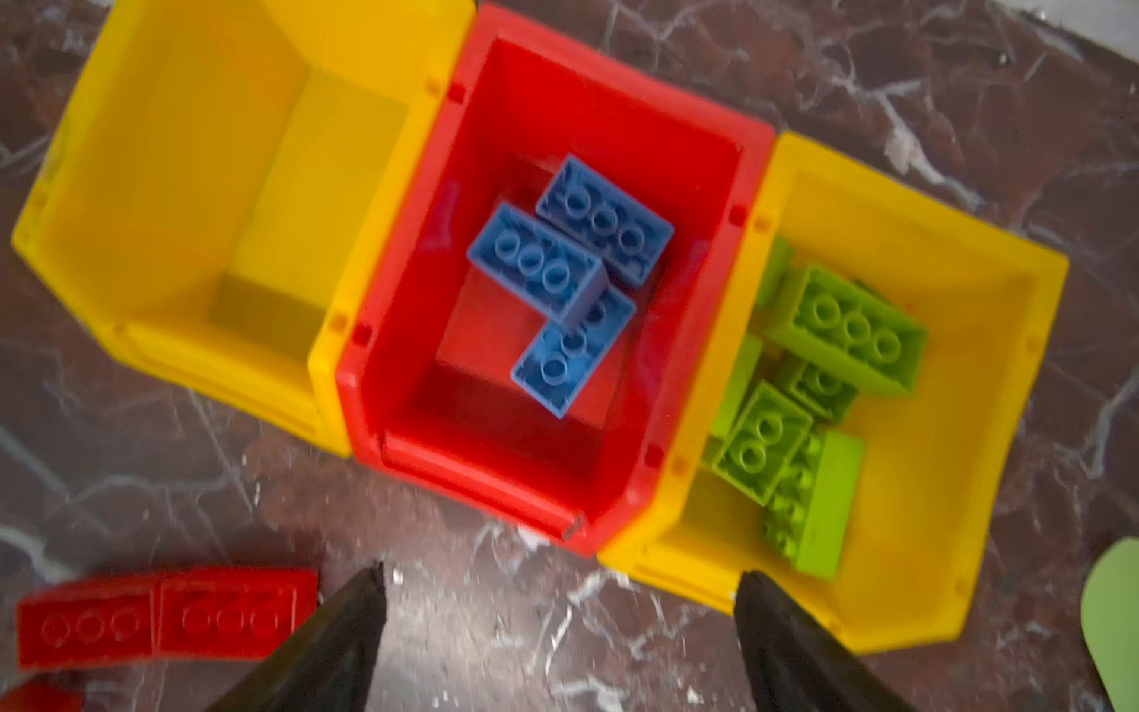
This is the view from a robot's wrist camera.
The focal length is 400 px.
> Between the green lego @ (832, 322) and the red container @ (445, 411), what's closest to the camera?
the green lego
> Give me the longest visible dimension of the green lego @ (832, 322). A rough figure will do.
69 mm
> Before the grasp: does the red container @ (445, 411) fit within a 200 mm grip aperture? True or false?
true
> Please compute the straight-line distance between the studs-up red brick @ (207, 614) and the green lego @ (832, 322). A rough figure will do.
320 mm
